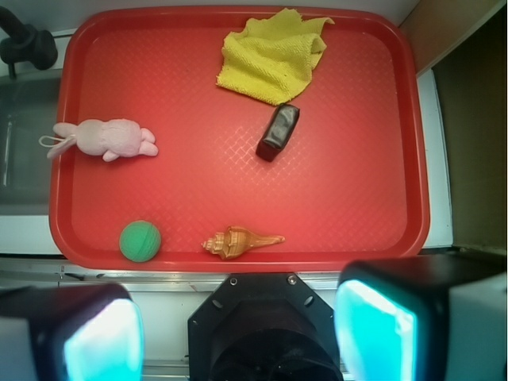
What is the distance between the green ball at pixel (140, 240) and the yellow cloth at pixel (272, 54), measured point to point? Measure in cm. Answer in a sentence.
The direct distance between the green ball and the yellow cloth works out to 24.2 centimeters.
What is the distance between the shell at pixel (238, 241) and the pink bunny at pixel (107, 137), measured point to point? Measure in cm. Answer in a sentence.
The direct distance between the shell and the pink bunny works out to 16.3 centimeters.
What is the distance between the red tray at pixel (238, 198) and the black block at pixel (279, 132), measured point to point? Measure in cm. Answer in a sentence.
The direct distance between the red tray and the black block works out to 8.2 centimeters.
How wide should I open the fingers to get around the pink bunny? Measure in cm. Answer in a sentence.
The pink bunny is roughly 3.9 centimeters across.
Give your best guess for how wide the black block is. Measure in cm. Answer in a sentence.
The black block is approximately 2.4 centimeters in width.
What does the green ball measure across? Measure in cm. Answer in a sentence.
The real-world width of the green ball is close to 4.0 centimeters.
length the black block please
Measure in cm. Answer in a sentence.
The longest side of the black block is approximately 6.2 centimeters.
